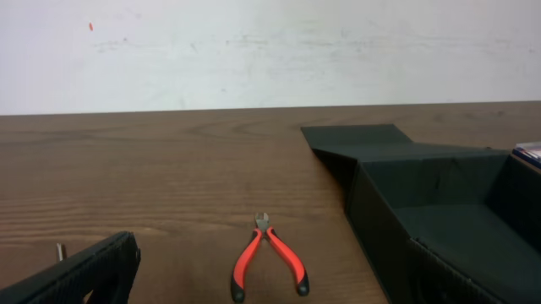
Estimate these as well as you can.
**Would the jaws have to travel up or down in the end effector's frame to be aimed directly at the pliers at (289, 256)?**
down

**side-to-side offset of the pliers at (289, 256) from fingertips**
1.8 centimeters right

